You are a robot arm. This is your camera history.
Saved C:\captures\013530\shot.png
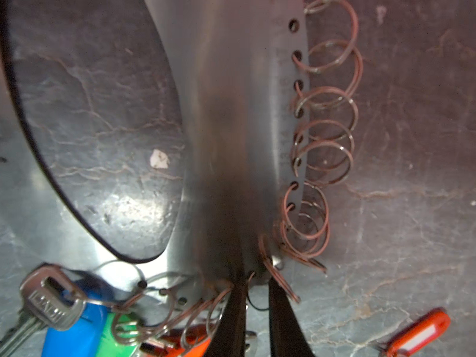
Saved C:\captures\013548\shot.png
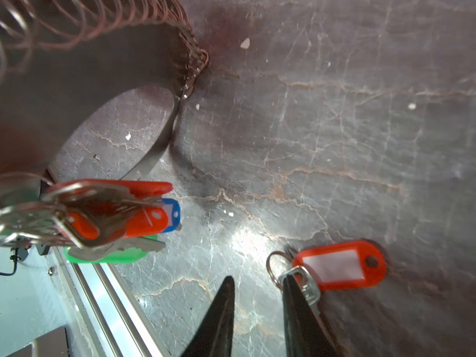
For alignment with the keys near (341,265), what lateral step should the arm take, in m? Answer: Right 0.049 m
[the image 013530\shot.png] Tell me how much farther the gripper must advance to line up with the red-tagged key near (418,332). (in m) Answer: 0.010 m
